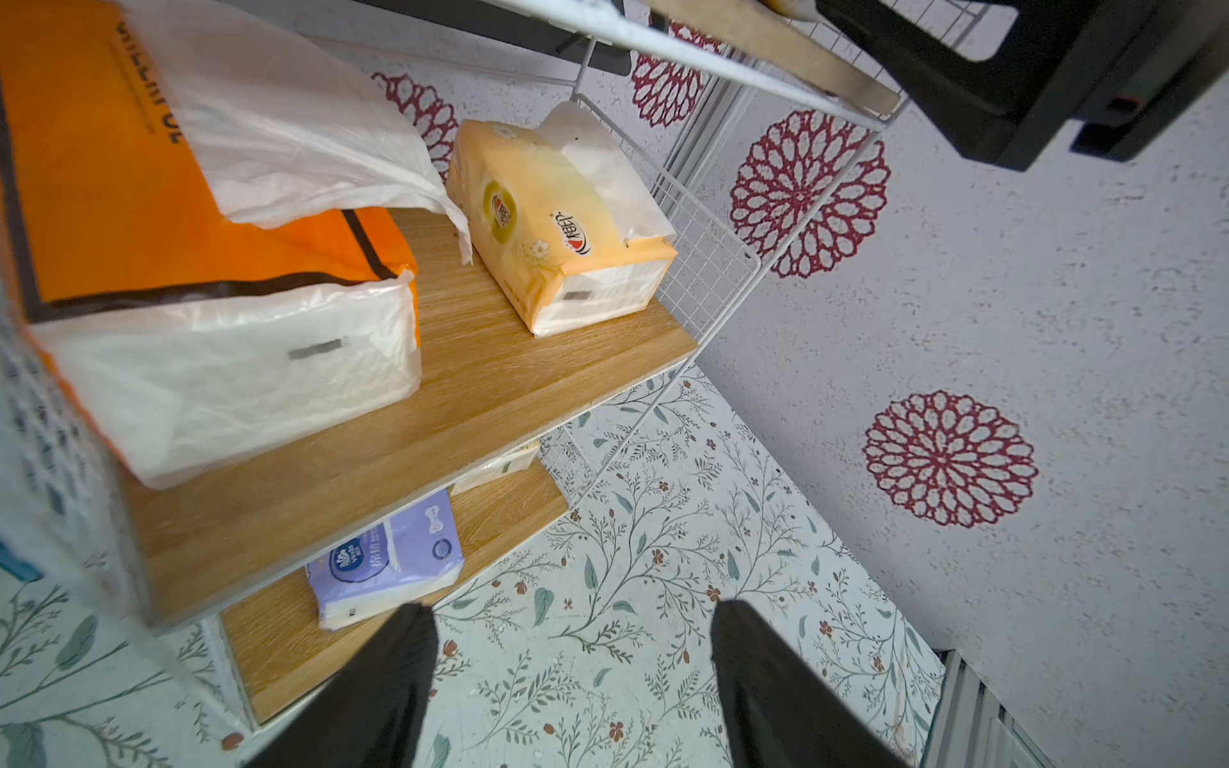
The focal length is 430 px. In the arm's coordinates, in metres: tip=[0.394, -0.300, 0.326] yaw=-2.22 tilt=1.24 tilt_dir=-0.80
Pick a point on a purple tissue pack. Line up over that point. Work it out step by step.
Purple tissue pack: pixel (403, 558)
Where the gripper would land: (408, 745)
Error right in the image ≈ -0.037 m
Error up in the image ≈ 0.097 m
Image right, in the arm's axes = (cos(yaw), sin(yaw)) = (cos(-2.22), sin(-2.22)) = (-0.605, -0.797)
Image up, in the arm's axes = (-sin(yaw), cos(yaw)) = (0.797, -0.605)
Move = error right × image right + error up × image up = -0.037 × (-0.605, -0.797) + 0.097 × (0.797, -0.605) = (0.100, -0.029) m
Goal = tip + move = (0.394, -0.300) + (0.100, -0.029) = (0.494, -0.329) m
Distance to move = √(0.100² + (-0.029)²) = 0.104 m
Already lined up (within 0.02 m)? 0.104 ≥ 0.02, so no
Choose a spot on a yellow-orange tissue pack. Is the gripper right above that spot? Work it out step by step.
Yellow-orange tissue pack: pixel (570, 228)
Where the gripper would land: (408, 745)
Error right in the image ≈ -0.003 m
Error up in the image ≈ 0.179 m
Image right, in the arm's axes = (cos(yaw), sin(yaw)) = (cos(-2.22), sin(-2.22)) = (-0.605, -0.797)
Image up, in the arm's axes = (-sin(yaw), cos(yaw)) = (0.797, -0.605)
Move = error right × image right + error up × image up = -0.003 × (-0.605, -0.797) + 0.179 × (0.797, -0.605) = (0.144, -0.106) m
Goal = tip + move = (0.394, -0.300) + (0.144, -0.106) = (0.538, -0.406) m
Distance to move = √(0.144² + (-0.106)²) = 0.179 m
Lined up (within 0.02 m)? 0.179 ≥ 0.02, so no
